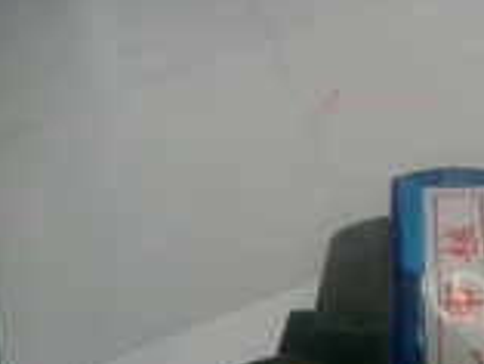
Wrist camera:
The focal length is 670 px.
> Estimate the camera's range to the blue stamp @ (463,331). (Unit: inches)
The depth is 3.1in.
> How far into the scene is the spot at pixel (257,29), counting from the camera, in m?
That's 0.255m.
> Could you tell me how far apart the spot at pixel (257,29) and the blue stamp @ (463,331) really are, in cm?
19.1cm
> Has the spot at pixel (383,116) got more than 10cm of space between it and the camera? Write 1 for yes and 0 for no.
1
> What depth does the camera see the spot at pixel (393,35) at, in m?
It's roughly 0.233m from the lens.
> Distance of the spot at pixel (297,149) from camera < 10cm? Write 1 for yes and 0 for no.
0
